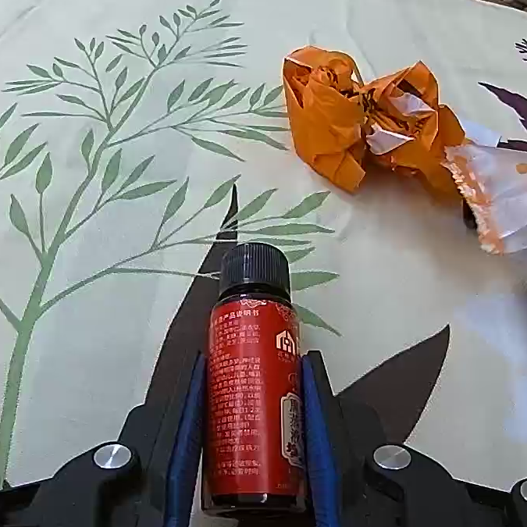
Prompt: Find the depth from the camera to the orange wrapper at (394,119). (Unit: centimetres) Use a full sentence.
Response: The camera is separated from the orange wrapper at (394,119) by 16.3 cm.

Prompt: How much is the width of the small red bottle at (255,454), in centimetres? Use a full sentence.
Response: The true width of the small red bottle at (255,454) is 2.1 cm.

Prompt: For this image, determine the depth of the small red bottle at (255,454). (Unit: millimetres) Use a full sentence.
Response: The camera is separated from the small red bottle at (255,454) by 93 mm.

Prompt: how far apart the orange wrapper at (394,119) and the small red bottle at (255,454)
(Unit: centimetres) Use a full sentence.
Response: The vector from the orange wrapper at (394,119) to the small red bottle at (255,454) has a length of 12.3 cm.

